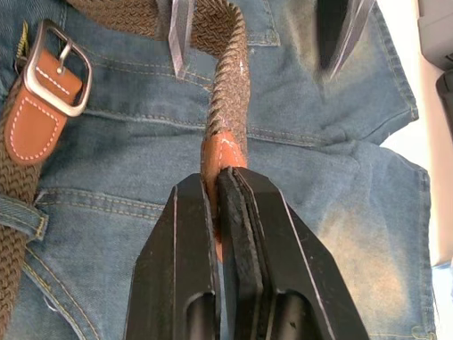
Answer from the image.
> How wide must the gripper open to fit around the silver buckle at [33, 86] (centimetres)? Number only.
3.5
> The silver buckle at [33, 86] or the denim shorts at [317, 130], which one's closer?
silver buckle
